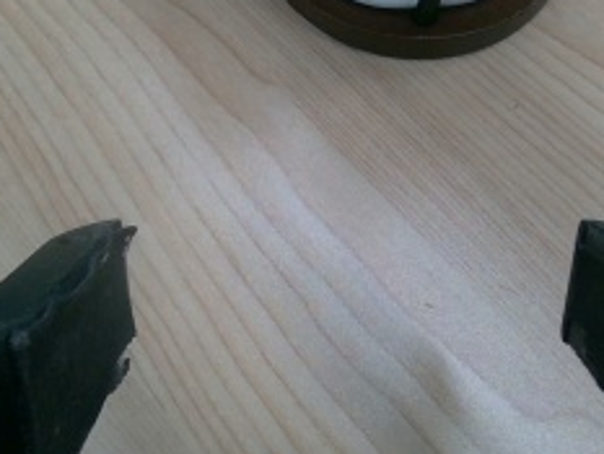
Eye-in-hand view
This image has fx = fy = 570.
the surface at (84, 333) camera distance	3 inches
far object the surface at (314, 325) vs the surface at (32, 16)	the surface at (32, 16)
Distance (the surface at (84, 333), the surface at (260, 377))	3 inches
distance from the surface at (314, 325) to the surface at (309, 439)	1 inch
